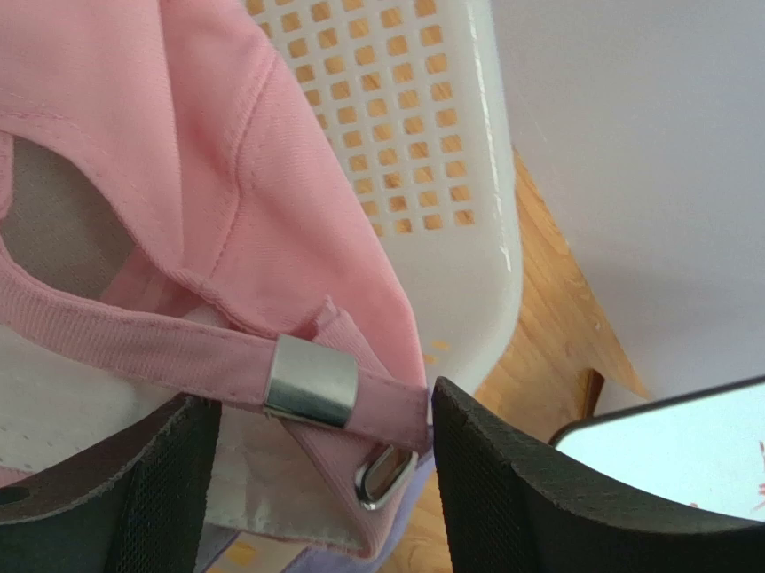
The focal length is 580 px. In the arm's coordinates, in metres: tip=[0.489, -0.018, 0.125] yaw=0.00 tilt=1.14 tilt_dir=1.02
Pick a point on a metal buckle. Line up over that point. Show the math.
Metal buckle: at (311, 382)
Where the gripper would land: (323, 391)
Gap right in the picture ≈ -0.018 m
Gap up in the picture ≈ 0.004 m
Picture right, in the arm's axes = (cos(yaw), sin(yaw)) = (cos(0.00), sin(0.00)) = (1.000, 0.000)
Picture up, in the arm's axes = (-sin(yaw), cos(yaw)) = (0.000, 1.000)
Move = gap right * picture right + gap up * picture up = -0.018 * (1.000, 0.000) + 0.004 * (0.000, 1.000) = (-0.018, 0.004) m
Target = tip + move = (0.489, -0.018) + (-0.018, 0.004) = (0.471, -0.014) m
Distance to move = sqrt((-0.018)^2 + 0.004^2) = 0.018 m
Lined up before moving (within 0.02 m)? 0.018 < 0.02, so yes
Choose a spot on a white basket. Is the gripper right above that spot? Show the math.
White basket: at (418, 139)
Where the gripper would land: (323, 391)
Gap right in the picture ≈ 0.093 m
Gap up in the picture ≈ 0.094 m
Picture right, in the arm's axes = (cos(yaw), sin(yaw)) = (cos(0.00), sin(0.00)) = (1.000, 0.000)
Picture up, in the arm's axes = (-sin(yaw), cos(yaw)) = (0.000, 1.000)
Move = gap right * picture right + gap up * picture up = 0.093 * (1.000, 0.000) + 0.094 * (0.000, 1.000) = (0.093, 0.094) m
Target = tip + move = (0.489, -0.018) + (0.093, 0.094) = (0.582, 0.076) m
Distance to move = sqrt(0.093^2 + 0.094^2) = 0.132 m
Lined up (within 0.02 m)? 0.132 >= 0.02, so no
